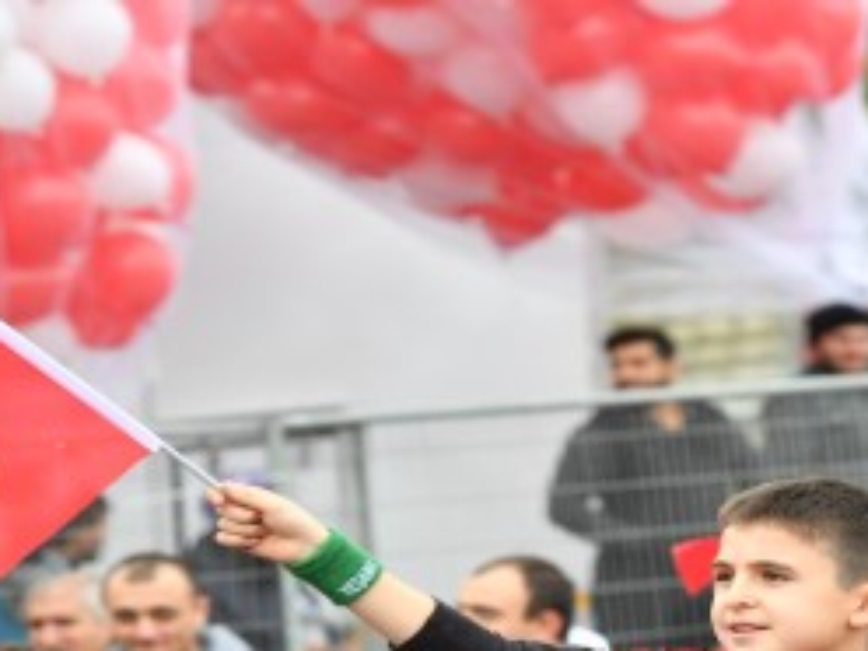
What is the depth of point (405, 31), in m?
13.31
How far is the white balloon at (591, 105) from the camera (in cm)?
1318.0
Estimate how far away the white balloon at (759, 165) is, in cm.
1317.2
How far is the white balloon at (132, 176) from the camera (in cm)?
1228.9
